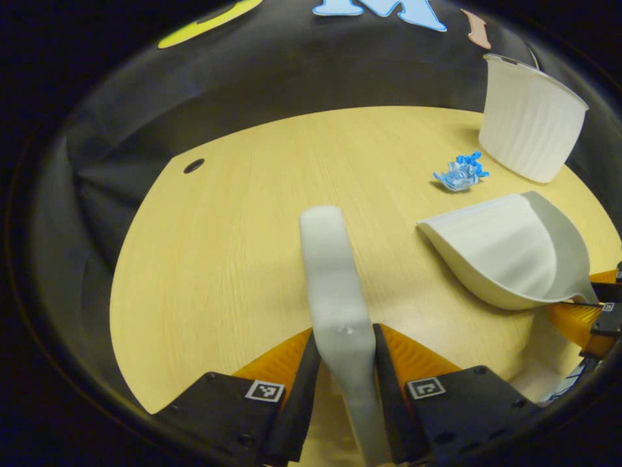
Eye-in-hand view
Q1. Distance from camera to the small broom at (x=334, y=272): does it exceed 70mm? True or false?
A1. True.

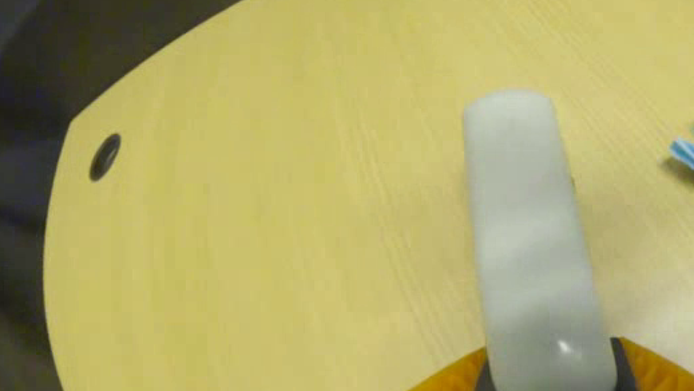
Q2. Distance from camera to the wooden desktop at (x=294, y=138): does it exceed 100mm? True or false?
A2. True.

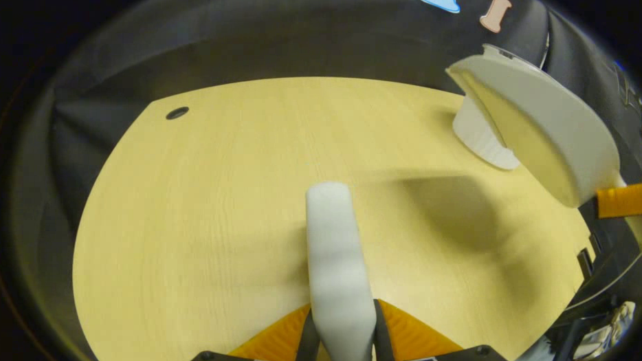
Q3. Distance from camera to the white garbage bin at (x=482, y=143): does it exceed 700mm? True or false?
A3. False.

